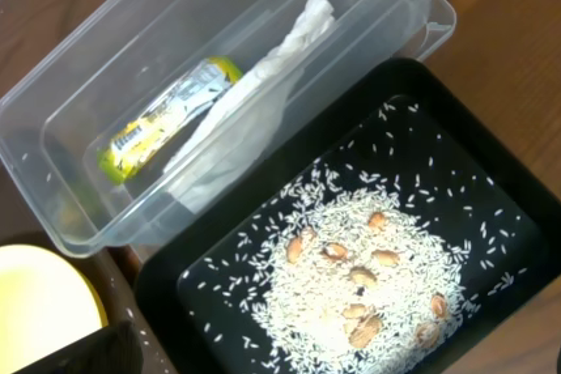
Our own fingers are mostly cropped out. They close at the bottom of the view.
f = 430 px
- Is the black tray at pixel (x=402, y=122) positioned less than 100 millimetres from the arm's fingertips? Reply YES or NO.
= NO
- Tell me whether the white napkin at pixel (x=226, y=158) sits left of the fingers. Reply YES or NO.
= YES
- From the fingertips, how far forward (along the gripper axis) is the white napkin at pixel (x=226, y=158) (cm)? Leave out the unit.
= 21.7
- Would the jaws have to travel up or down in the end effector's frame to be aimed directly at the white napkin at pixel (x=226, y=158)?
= down
